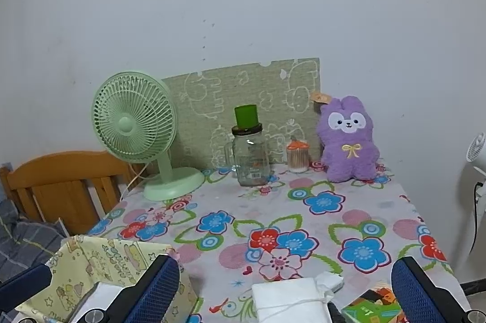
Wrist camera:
- Euclidean distance the purple plush toy near [350, 155] to the white cloth near [292, 315]: 0.45 m
- the purple plush toy near [350, 155] width: 0.12 m
- far object the purple plush toy near [350, 155] vs the white cloth near [292, 315]: the purple plush toy
